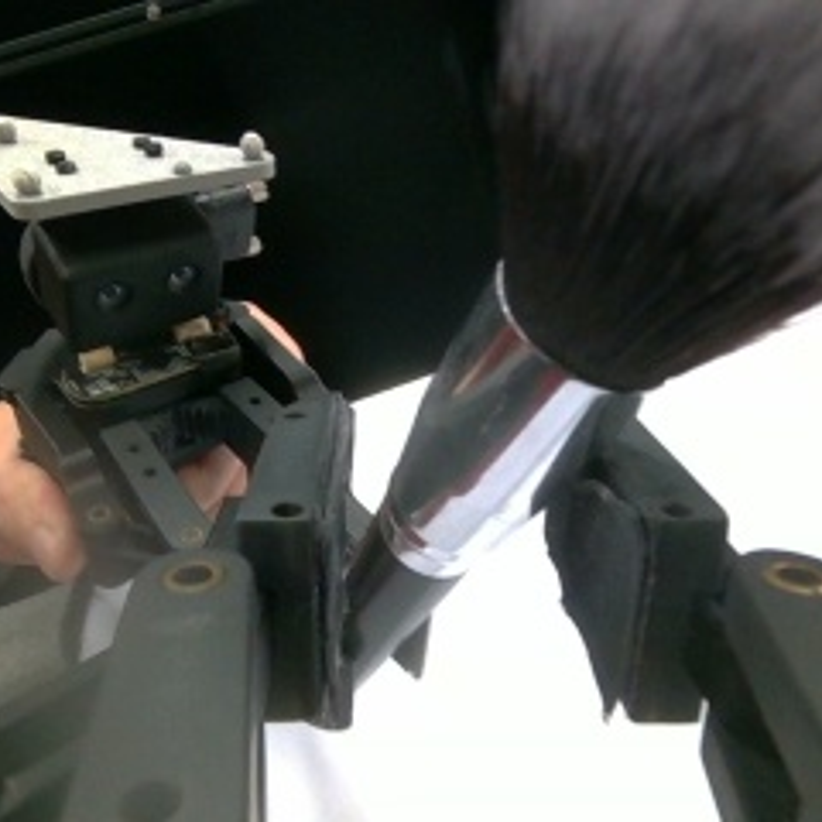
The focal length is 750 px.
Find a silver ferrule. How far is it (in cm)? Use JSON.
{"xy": [501, 409], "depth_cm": 7.8}
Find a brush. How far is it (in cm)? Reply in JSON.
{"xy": [755, 145], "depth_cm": 4.8}
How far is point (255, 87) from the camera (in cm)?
104.8
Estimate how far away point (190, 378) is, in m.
0.199
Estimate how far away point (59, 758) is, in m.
0.064
